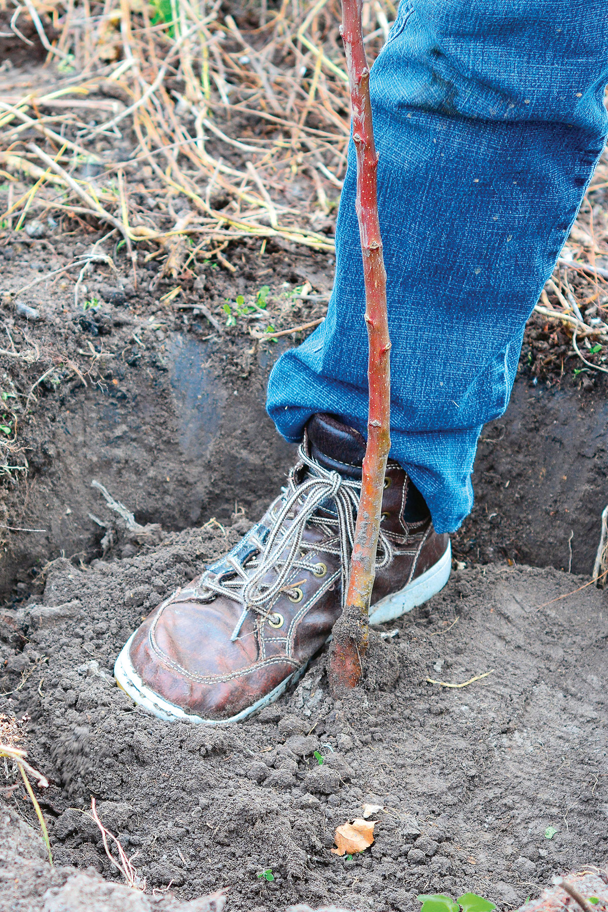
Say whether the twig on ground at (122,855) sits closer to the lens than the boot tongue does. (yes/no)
Yes.
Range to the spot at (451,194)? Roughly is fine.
Approx. 64 centimetres.
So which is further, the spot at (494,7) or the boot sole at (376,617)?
The boot sole at (376,617).
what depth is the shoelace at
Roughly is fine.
Approx. 74 centimetres.
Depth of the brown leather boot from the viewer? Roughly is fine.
Approx. 74 centimetres.
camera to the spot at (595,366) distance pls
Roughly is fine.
Approx. 90 centimetres.
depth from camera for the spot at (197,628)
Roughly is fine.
Approx. 72 centimetres.
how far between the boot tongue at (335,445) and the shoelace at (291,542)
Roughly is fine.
Approx. 8 centimetres.
